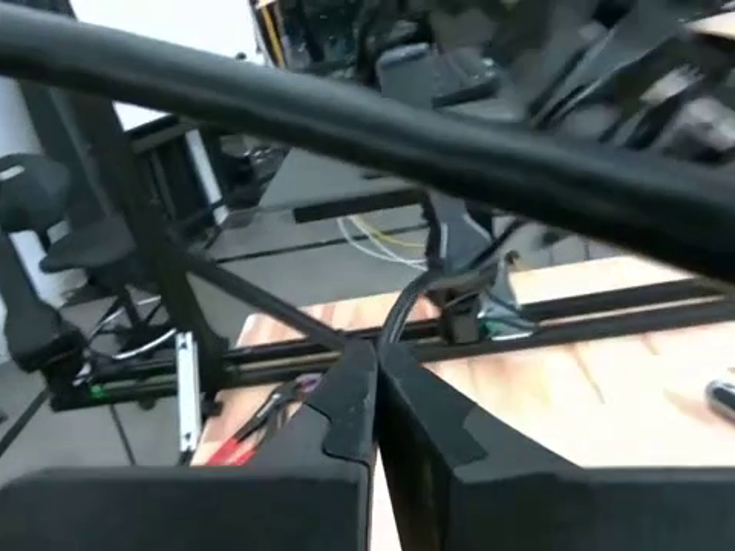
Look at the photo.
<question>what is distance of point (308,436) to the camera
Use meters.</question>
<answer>Approx. 0.064 meters</answer>
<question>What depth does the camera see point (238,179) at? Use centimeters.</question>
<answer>Approx. 345.8 centimeters</answer>
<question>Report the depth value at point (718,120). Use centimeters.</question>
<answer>Approx. 23.7 centimeters</answer>
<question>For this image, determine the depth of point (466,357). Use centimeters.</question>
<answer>Approx. 66.6 centimeters</answer>
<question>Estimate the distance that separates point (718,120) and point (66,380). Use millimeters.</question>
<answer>Approx. 809 millimeters</answer>
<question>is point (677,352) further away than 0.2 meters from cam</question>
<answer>Yes</answer>
